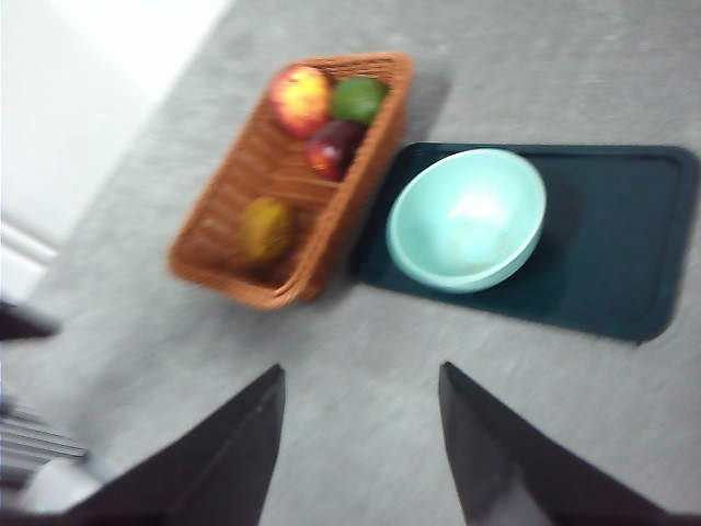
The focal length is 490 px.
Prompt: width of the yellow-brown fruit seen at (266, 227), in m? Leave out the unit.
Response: 0.052

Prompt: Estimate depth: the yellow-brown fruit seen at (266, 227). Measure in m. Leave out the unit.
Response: 0.481

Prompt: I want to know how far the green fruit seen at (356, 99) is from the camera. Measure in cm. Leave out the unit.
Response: 50.0

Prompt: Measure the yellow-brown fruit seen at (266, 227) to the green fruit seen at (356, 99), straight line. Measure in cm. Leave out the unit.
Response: 15.9

